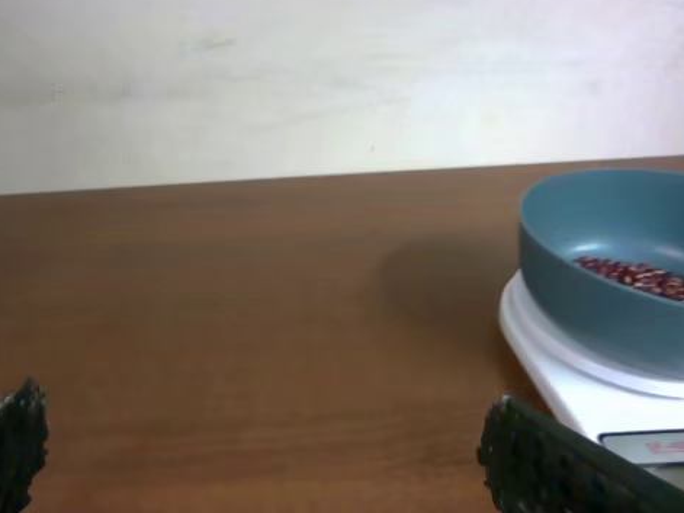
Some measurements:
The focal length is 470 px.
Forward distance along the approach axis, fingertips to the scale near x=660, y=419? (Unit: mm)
120 millimetres.
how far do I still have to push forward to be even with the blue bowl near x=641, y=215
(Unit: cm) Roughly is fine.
25 centimetres.
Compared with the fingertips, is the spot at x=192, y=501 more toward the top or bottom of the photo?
Bottom.
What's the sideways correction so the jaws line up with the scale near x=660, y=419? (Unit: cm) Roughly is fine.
Right by 21 centimetres.
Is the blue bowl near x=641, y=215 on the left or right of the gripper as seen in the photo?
Right.
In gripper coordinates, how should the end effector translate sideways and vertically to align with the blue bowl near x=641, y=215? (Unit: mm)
Right by 272 millimetres / down by 55 millimetres.
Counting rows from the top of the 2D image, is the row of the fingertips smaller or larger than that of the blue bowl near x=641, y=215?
Larger.
